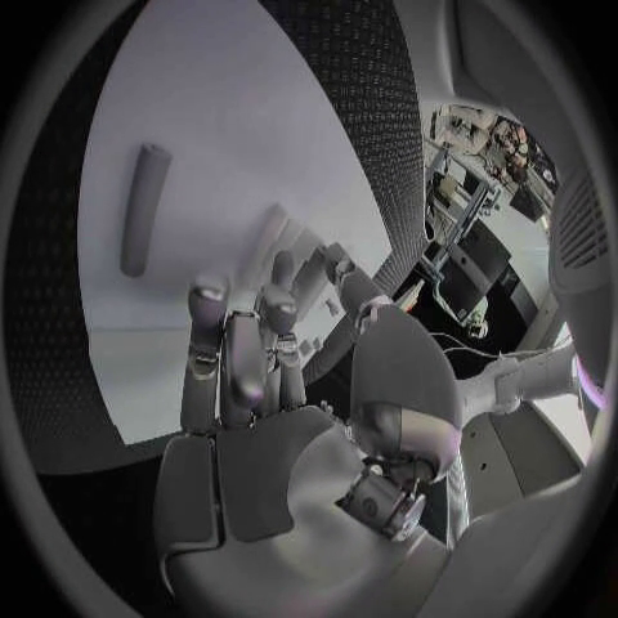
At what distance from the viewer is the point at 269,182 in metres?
0.10

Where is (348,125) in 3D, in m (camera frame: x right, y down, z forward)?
(0.033, -0.109, 0.099)

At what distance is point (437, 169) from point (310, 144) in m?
1.23

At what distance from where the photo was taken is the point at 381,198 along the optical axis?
185 mm

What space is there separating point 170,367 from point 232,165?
0.511 feet

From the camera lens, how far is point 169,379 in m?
0.14

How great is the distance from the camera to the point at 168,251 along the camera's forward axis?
0.264 ft

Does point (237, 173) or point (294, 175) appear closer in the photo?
point (237, 173)

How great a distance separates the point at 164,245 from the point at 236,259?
0.165 ft

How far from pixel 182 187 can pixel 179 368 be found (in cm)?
14.5

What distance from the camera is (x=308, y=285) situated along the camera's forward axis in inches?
5.61

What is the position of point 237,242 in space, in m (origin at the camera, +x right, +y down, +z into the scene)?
(-0.045, -0.036, 0.109)

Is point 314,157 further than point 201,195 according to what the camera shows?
Yes

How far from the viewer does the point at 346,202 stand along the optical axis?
14.6 centimetres

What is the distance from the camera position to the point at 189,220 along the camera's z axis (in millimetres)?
79

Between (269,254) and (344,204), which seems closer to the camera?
(269,254)

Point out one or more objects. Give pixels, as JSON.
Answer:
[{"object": "peg", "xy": [143, 207]}]

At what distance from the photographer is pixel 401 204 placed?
8.76 inches
